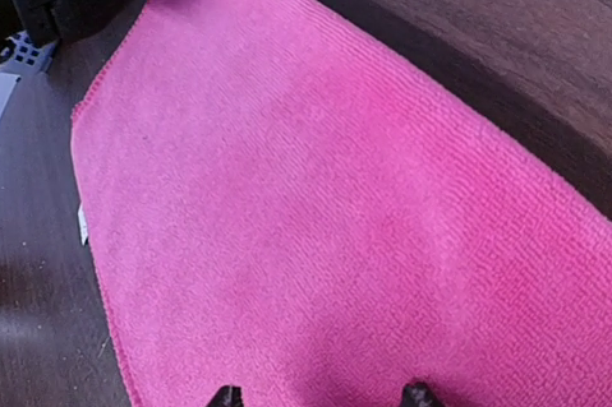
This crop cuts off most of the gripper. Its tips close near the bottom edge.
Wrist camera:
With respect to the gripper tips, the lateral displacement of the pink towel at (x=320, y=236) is 1 millimeter to the left.
